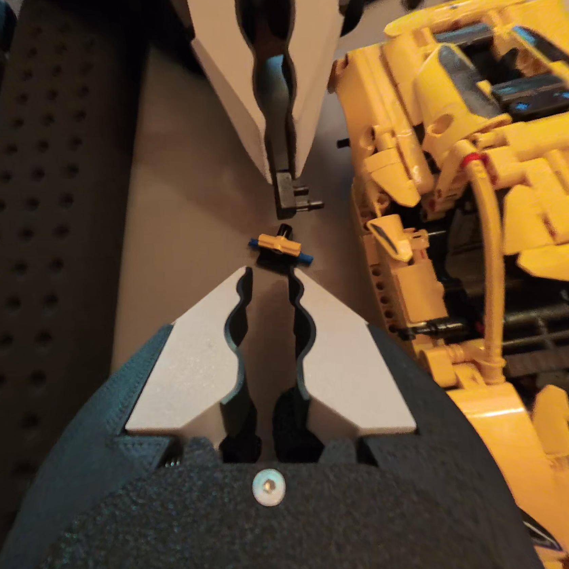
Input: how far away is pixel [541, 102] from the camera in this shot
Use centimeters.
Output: 10.8
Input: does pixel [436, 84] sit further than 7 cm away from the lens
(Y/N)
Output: Y
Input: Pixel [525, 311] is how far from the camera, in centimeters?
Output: 10.9
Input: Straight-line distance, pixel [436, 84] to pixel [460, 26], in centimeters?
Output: 5.0
